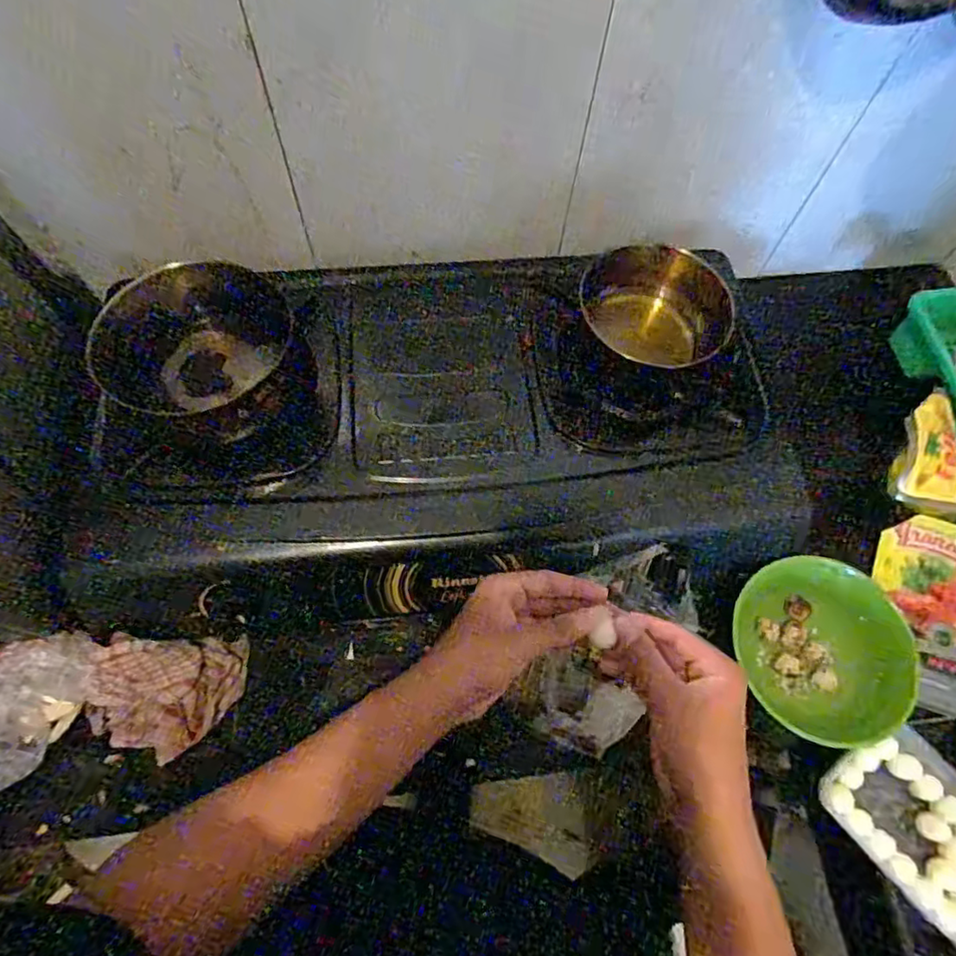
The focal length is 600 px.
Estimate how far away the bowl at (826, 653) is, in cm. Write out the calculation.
Endpoints: (828, 558), (828, 748)
Physical size: about 18.8 cm
Size in pixels = 748 - 558 = 190 px
Distance from the camera = focal length * physical size / size in pixels = 600 * 18.8 / 190 = 59.4 cm
